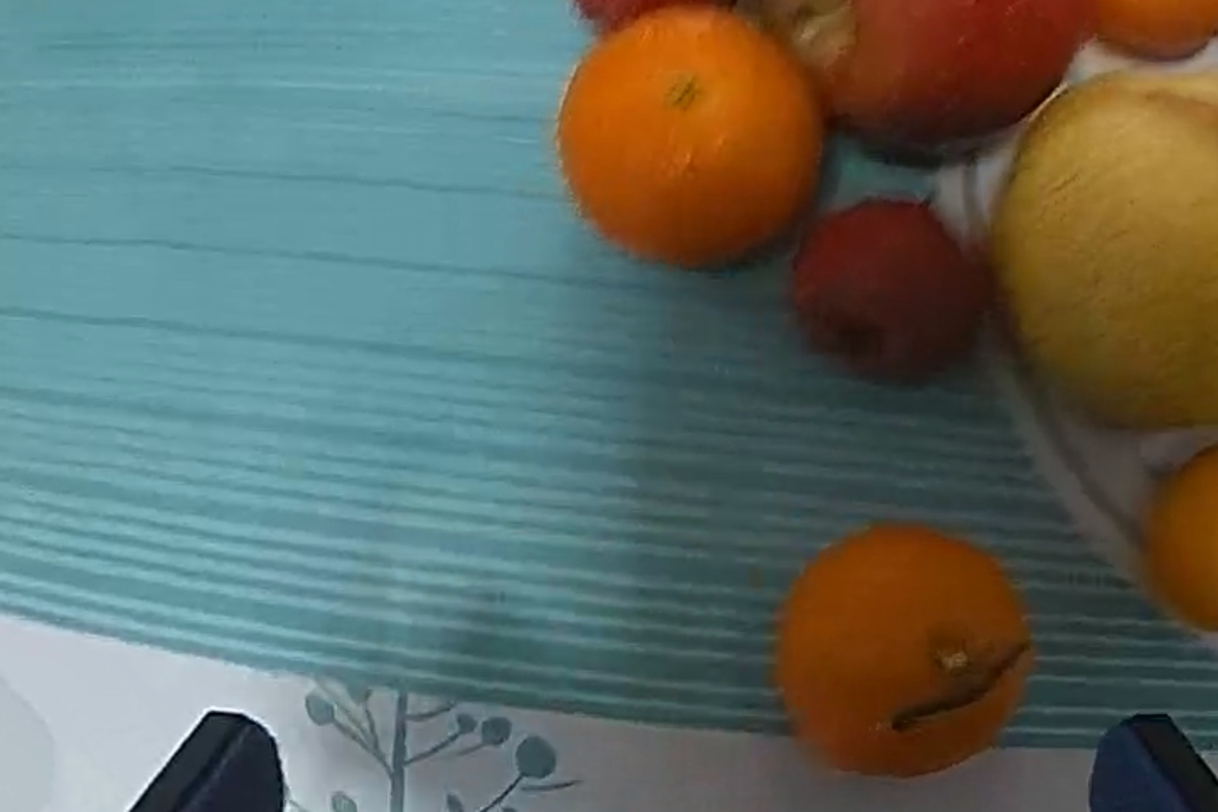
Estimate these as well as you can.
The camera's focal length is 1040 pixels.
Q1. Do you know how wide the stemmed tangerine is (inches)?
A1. 1.5

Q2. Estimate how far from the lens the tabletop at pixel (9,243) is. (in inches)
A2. 7.3

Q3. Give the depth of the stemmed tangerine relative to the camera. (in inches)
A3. 5.6

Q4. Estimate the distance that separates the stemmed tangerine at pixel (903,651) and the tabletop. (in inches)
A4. 7.6

